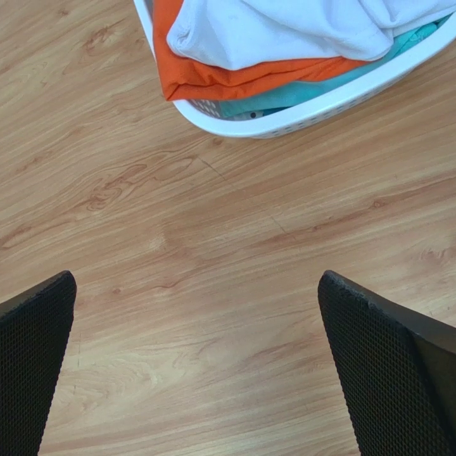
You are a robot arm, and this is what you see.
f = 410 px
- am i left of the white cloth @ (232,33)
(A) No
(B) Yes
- B
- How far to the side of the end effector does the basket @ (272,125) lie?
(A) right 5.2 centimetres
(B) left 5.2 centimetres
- A
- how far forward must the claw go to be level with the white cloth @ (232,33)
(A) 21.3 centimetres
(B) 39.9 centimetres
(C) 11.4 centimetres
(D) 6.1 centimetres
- A
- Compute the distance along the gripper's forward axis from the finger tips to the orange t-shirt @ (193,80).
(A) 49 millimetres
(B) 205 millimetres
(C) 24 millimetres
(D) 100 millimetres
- B
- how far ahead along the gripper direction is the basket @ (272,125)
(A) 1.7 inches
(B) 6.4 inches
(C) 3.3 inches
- B
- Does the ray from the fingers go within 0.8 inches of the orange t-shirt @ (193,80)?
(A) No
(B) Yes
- A
